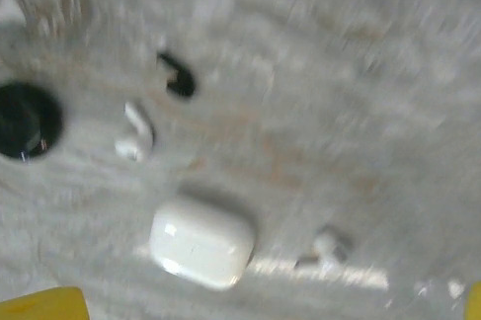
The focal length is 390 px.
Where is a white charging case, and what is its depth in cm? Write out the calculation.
Location: (202, 243)
Edge pixels: (153, 224), (247, 261)
Span in the image = √((247 - 153)² + (261 - 224)²) = 101 px
Real span ≈ 5.9 cm
Distance = focal length · real span / span in the image = 390 · 5.9 / 101 = 22.8 cm
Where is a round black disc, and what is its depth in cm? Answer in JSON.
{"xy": [20, 115], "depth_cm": 22.6}
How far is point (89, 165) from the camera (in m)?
0.243
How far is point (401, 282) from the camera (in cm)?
21.4
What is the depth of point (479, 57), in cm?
18.7
